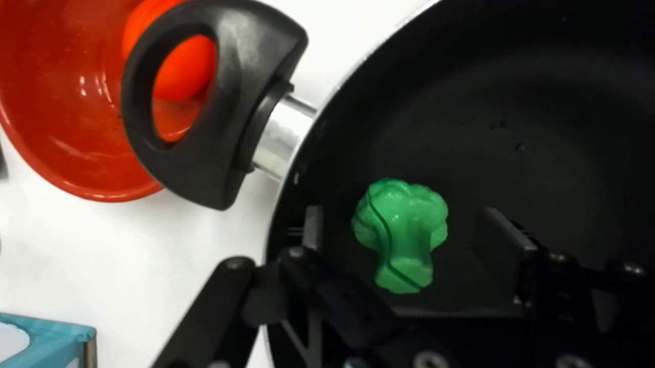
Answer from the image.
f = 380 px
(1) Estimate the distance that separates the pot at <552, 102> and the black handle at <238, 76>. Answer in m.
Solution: 0.159 m
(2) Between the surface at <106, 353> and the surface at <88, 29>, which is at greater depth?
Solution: the surface at <106, 353>
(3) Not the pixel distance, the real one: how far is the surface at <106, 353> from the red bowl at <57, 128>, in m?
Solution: 0.188 m
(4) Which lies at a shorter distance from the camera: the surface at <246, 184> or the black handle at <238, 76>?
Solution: the black handle at <238, 76>
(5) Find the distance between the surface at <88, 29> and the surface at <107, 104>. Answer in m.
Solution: 0.050 m
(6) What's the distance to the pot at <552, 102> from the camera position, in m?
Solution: 0.194 m
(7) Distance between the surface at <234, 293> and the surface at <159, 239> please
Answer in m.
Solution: 0.209 m
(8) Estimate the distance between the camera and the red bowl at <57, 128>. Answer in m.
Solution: 0.247 m
